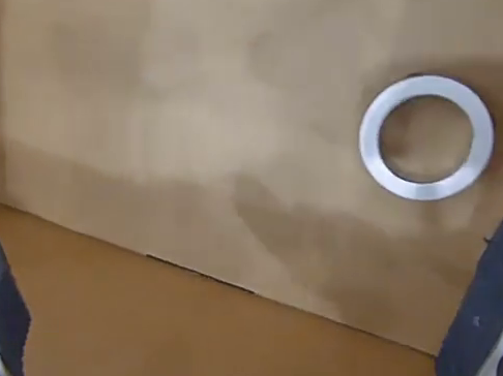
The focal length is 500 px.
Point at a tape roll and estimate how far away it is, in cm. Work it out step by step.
Location: (442, 87)
Edge pixels: (359, 137), (494, 137)
Size in pixels = 494 - 359 = 135 px
True size ≈ 5.2 cm
Distance from the camera = focal length * true size / size in pixels = 500 * 5.2 / 135 = 19.3 cm
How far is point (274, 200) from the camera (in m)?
0.24
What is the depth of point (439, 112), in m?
0.20
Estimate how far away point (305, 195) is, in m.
0.23
